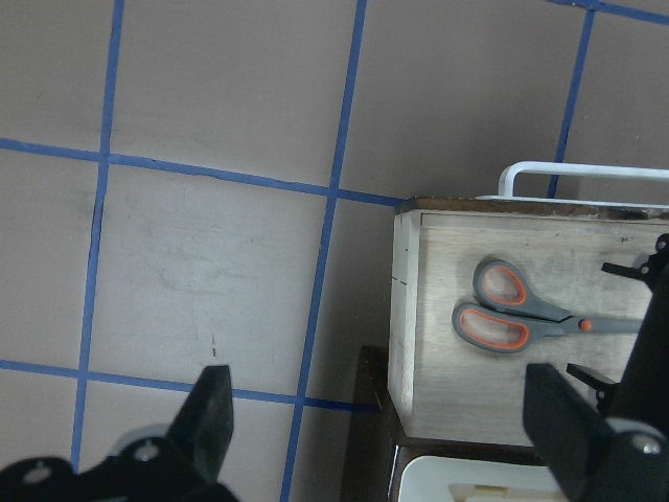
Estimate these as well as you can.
### Taking depth into account, what's the distance between point (571, 131) and the scissors at (522, 314)? Tell me briefly.
Straight-line distance, point (571, 131) to the scissors at (522, 314): 229 mm.

### How far is the scissors at (522, 314) from me, looking through this camera? Use a full sentence.
The camera sees the scissors at (522, 314) at a depth of 425 mm.

### Tell me which of point (190, 86) and point (530, 370) is more distant from the lens. Use a full sentence.
In this photo, of point (190, 86) and point (530, 370), the more distant one is point (190, 86).

### Give an estimate of the distance between point (190, 86) and point (570, 338). Use a full sentence.
As the crow flies, point (190, 86) to point (570, 338) is 435 mm.

